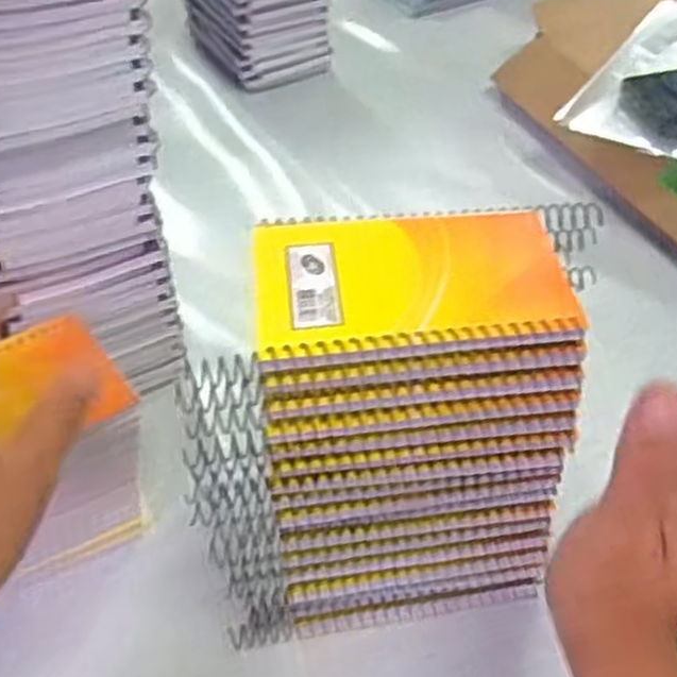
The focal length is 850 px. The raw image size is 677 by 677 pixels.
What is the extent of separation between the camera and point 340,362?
0.328 meters

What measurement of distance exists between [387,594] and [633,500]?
19.4cm

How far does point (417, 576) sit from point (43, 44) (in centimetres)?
30.4

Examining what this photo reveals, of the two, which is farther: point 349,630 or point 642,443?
point 349,630

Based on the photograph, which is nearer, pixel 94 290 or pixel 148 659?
pixel 148 659

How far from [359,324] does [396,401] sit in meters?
0.035

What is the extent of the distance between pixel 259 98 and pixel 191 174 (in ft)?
0.556

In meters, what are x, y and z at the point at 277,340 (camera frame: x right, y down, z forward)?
(-0.023, 0.001, 0.331)

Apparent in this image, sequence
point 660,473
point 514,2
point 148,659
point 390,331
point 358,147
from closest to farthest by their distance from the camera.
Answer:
point 660,473
point 390,331
point 148,659
point 358,147
point 514,2

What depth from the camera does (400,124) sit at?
0.785 meters

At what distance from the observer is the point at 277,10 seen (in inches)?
30.43

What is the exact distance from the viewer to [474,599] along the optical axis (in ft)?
1.430

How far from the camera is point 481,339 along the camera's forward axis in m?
0.328

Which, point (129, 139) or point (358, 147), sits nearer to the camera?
point (129, 139)

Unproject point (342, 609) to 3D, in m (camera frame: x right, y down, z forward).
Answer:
(0.003, 0.135, 0.434)

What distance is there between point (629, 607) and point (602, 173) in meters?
0.466

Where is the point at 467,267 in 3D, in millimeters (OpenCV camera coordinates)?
(55, -30, 357)

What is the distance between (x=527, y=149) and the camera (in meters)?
0.752

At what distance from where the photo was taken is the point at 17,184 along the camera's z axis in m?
0.423

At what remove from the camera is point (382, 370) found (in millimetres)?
336

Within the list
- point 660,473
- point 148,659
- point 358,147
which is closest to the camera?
point 660,473

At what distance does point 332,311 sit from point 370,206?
1.280 ft

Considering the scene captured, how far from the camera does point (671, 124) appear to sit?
2.174 feet
